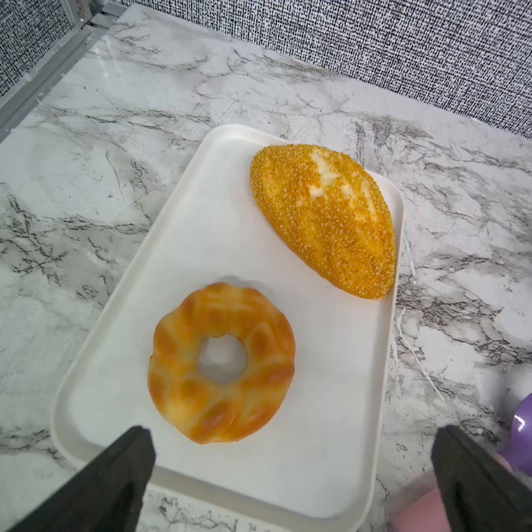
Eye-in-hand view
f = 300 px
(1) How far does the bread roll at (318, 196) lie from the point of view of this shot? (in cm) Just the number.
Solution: 24.0
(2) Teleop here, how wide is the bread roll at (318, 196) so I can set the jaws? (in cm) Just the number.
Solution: 8.6
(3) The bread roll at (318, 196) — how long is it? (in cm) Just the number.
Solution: 15.7
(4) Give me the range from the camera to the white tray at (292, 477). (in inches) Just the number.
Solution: 8.1
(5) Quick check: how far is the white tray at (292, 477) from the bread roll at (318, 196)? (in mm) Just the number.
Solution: 193
